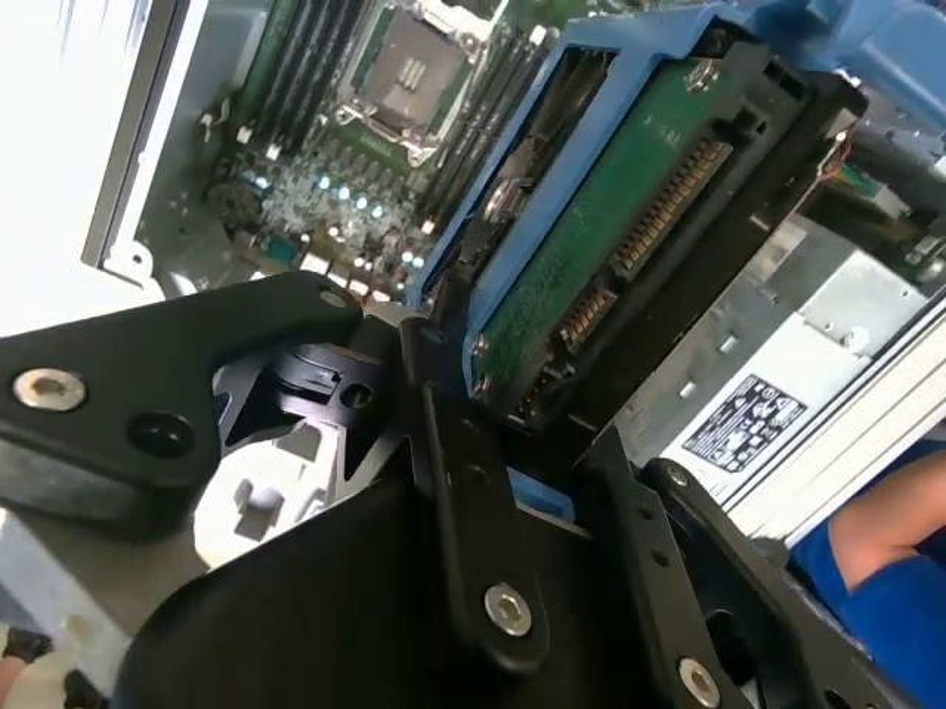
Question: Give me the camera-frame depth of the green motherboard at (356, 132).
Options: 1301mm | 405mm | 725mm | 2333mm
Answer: 405mm

